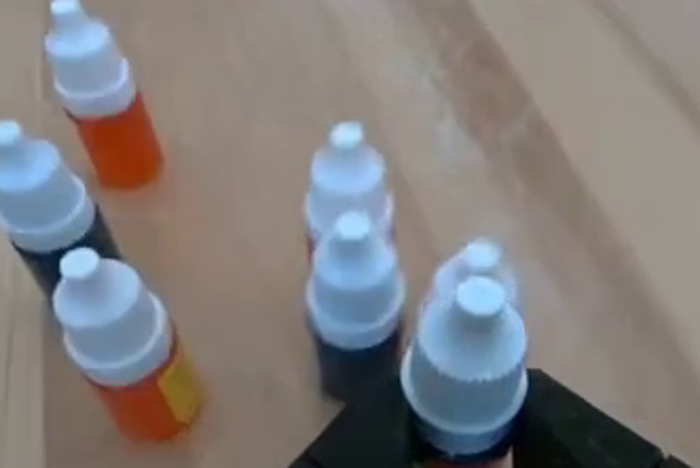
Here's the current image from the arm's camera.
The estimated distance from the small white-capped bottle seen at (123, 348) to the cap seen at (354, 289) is 4 cm.
